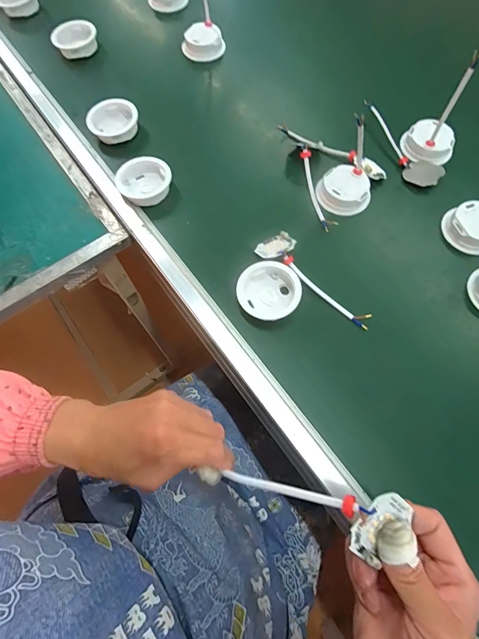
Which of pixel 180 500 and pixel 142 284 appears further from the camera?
pixel 142 284

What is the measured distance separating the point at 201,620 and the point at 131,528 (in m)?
0.11

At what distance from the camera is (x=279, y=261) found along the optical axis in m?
0.41

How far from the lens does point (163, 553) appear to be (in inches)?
13.73

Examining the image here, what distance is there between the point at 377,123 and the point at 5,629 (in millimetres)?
652

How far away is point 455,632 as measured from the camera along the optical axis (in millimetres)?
197

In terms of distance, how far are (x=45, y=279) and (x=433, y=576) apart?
19.13 inches

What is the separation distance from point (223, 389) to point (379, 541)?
37.6 centimetres

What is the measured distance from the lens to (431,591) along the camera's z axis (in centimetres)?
21.2

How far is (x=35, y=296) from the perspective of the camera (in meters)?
0.45

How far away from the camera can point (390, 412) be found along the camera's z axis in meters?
0.48

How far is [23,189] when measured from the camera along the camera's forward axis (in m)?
0.51

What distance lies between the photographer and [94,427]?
0.27 metres

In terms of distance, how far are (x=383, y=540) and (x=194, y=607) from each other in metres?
0.22

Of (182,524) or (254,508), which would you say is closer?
(182,524)

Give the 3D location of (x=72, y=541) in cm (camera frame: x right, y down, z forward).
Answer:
(-13.0, 17.3, 27.2)

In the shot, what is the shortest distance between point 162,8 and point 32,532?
2.769 feet

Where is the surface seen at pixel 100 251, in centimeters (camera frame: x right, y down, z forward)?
(-18.3, -8.9, 46.2)

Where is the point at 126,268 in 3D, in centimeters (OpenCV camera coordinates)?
(-30.3, -13.9, 94.1)

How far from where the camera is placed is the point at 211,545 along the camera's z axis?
38.8 centimetres

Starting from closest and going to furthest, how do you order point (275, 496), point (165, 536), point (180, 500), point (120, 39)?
point (165, 536), point (180, 500), point (275, 496), point (120, 39)

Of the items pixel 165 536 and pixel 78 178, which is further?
pixel 78 178

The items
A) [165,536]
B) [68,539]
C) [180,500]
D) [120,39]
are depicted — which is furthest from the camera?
[120,39]
